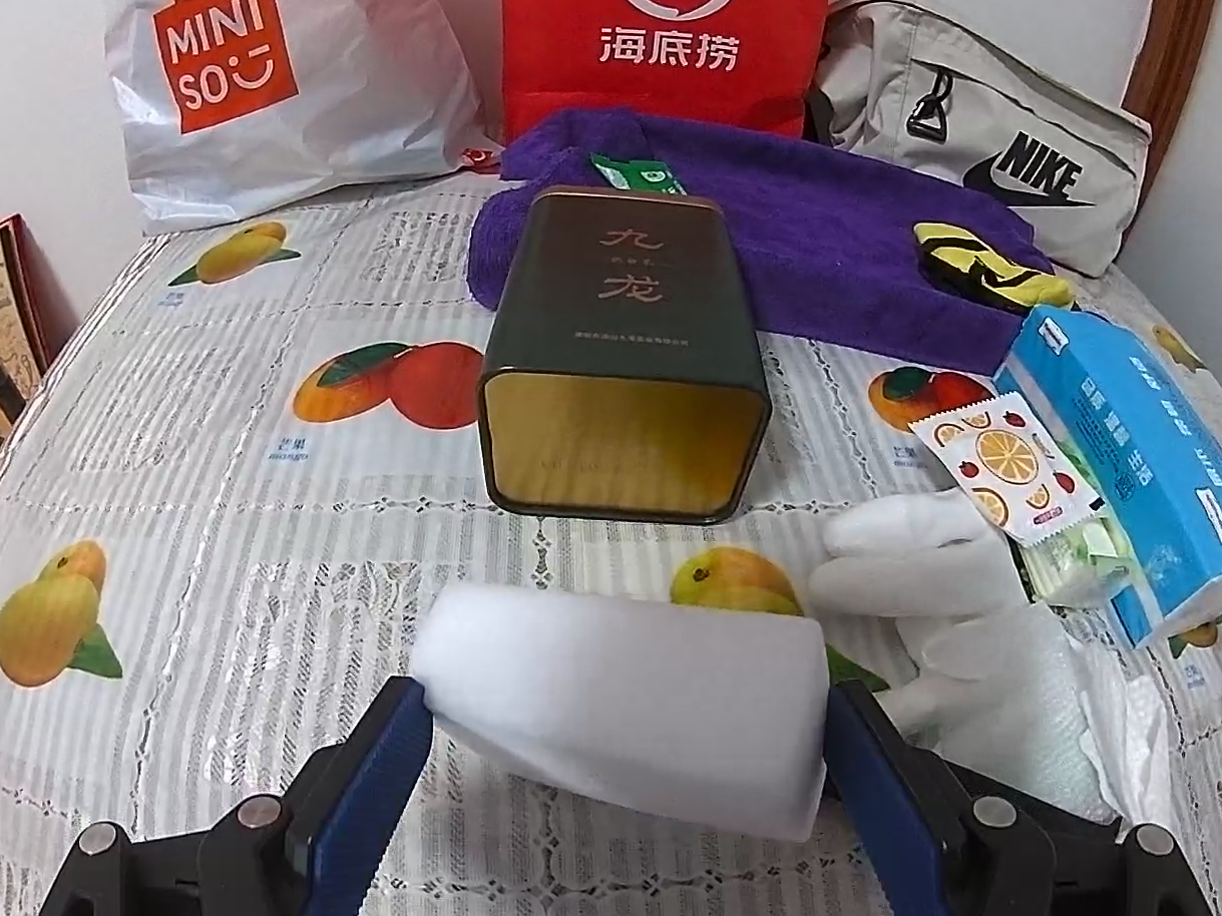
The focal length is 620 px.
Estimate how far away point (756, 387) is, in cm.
15.8
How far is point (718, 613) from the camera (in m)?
0.116
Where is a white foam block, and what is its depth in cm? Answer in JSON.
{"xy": [627, 681], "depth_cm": 11.0}
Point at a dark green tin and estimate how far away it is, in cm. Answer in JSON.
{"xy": [627, 371], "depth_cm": 15.5}
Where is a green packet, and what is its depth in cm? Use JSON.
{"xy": [637, 175], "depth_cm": 35.0}
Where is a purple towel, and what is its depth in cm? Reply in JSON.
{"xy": [817, 241], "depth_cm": 33.8}
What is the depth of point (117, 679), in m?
0.145
